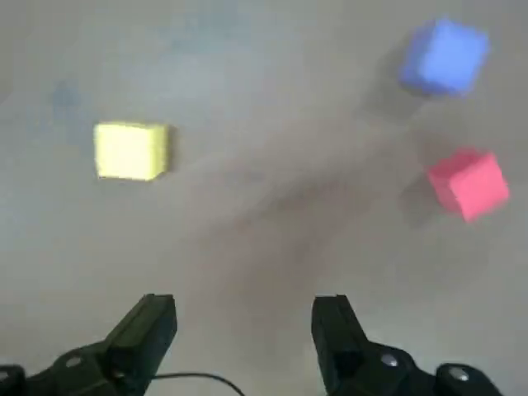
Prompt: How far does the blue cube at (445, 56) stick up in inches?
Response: 2.5

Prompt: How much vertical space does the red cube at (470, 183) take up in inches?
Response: 2.4

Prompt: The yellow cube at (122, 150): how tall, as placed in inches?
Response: 2.3

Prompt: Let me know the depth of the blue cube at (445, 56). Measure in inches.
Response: 13.5

